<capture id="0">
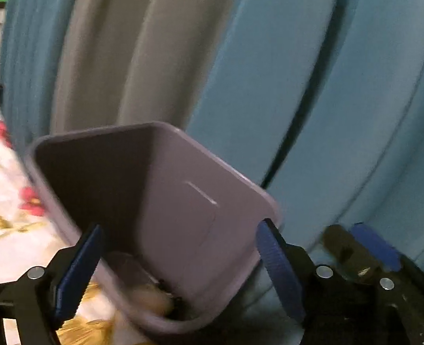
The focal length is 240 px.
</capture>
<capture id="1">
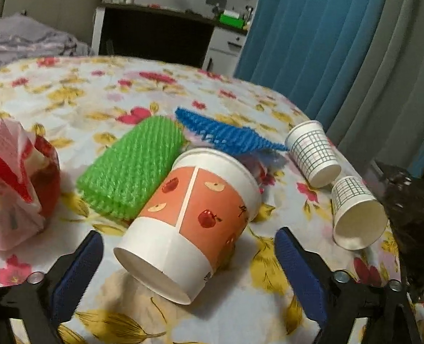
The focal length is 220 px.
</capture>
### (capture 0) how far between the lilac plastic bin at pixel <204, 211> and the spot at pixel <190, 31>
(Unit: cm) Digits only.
26.7

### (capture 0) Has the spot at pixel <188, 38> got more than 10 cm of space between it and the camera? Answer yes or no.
yes

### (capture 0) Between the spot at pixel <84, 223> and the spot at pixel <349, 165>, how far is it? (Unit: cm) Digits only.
36.4

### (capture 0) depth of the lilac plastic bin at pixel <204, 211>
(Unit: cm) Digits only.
36.7

